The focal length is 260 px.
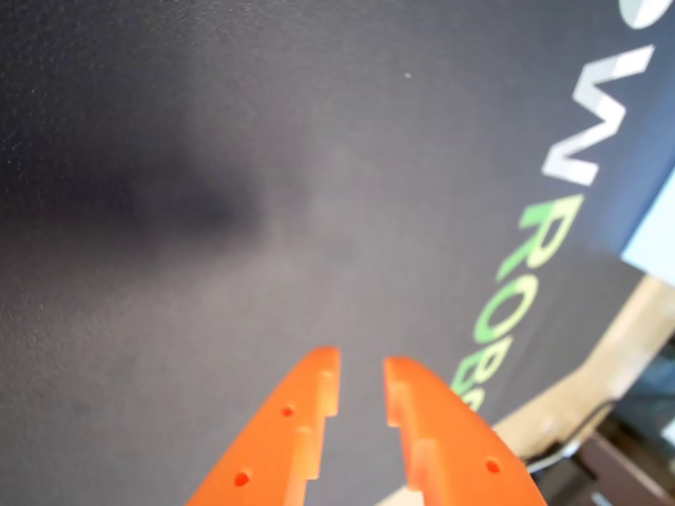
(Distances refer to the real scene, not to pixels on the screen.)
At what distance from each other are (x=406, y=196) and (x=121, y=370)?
0.18 meters

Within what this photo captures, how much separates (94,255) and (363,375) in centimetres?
20.1

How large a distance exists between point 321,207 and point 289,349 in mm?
98

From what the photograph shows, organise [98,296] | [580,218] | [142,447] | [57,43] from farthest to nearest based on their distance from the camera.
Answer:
[580,218] > [142,447] > [98,296] > [57,43]

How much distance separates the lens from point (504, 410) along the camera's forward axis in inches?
17.13

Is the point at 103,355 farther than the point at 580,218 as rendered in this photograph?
No

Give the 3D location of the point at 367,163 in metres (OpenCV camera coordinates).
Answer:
(0.021, -0.049, 0.144)

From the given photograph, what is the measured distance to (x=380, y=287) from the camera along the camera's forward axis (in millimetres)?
189

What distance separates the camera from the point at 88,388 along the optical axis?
126 mm

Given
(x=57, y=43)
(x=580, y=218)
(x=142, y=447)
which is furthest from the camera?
(x=580, y=218)

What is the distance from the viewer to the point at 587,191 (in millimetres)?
267

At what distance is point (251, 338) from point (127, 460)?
10.4 centimetres

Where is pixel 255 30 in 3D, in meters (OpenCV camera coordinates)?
(-0.029, -0.086, 0.099)

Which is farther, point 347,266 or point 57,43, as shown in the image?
point 347,266

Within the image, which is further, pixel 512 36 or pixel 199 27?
pixel 512 36

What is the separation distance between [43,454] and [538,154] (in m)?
0.38

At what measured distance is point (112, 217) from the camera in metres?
0.10

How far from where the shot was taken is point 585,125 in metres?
0.22

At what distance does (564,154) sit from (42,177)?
33.8cm

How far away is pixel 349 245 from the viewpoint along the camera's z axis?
6.34 inches

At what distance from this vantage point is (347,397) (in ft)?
0.74

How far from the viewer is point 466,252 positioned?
21.7 centimetres

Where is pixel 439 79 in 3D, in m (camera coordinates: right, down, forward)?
(0.060, -0.096, 0.143)
